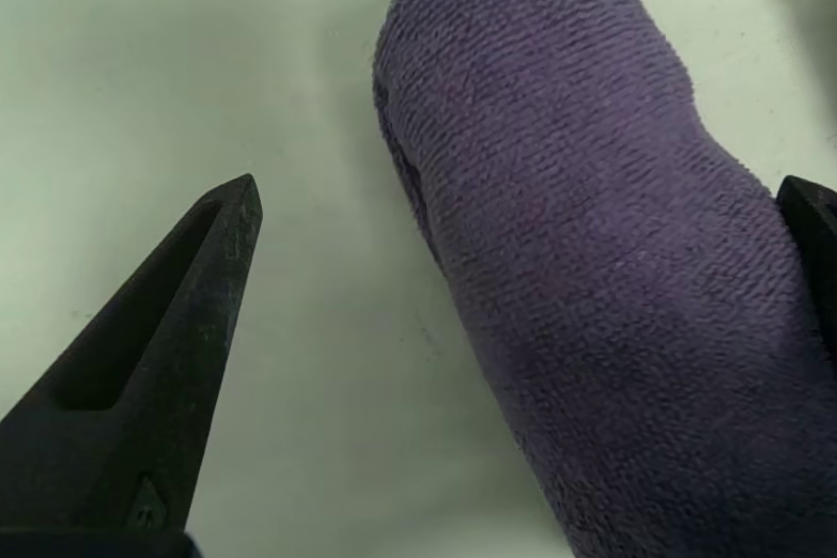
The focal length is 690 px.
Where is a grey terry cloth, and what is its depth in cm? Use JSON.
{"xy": [605, 231], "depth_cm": 9.9}
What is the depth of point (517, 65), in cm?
10.1
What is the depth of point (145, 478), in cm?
7.7
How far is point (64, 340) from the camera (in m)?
0.16
